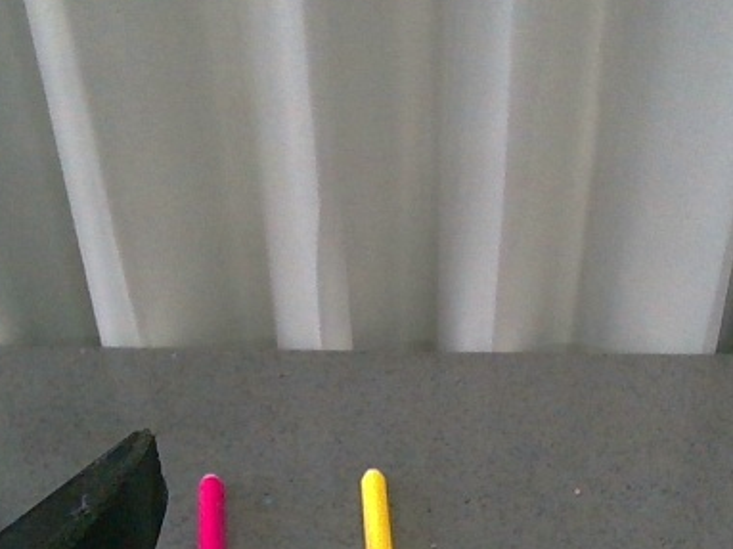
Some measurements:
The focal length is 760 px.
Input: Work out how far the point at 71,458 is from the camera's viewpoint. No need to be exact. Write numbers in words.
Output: Twenty-one inches
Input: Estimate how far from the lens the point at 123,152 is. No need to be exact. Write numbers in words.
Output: Twenty-three inches
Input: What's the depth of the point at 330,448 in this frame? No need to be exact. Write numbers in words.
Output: Twenty-one inches
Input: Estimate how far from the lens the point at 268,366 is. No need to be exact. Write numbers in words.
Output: Twenty-five inches
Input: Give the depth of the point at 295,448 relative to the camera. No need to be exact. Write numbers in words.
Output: Twenty-two inches
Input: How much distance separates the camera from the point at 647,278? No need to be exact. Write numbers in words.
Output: Twenty-five inches
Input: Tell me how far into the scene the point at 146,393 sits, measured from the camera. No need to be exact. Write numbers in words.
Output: Twenty-four inches
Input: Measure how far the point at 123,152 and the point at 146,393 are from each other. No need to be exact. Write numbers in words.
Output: Seven inches
